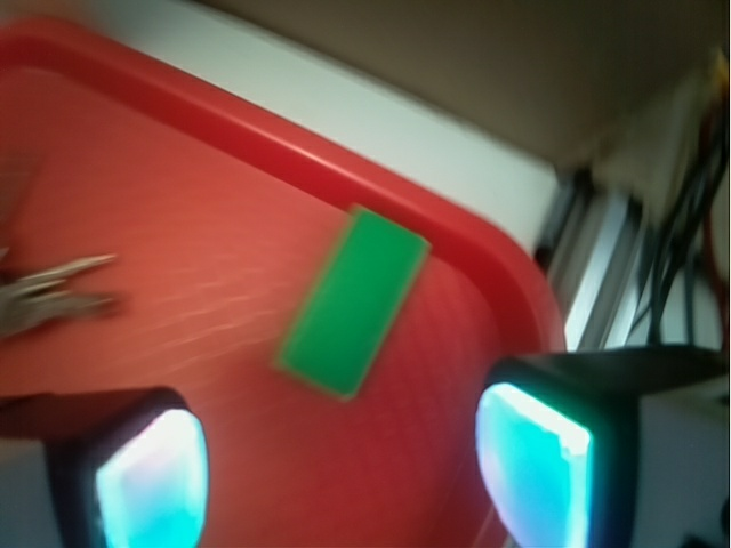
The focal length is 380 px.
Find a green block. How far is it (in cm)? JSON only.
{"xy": [340, 328], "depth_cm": 12.9}
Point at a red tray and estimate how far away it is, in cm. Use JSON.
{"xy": [219, 202], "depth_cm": 14.5}
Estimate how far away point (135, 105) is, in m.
0.144
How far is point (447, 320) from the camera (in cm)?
14.9
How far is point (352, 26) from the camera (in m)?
0.141
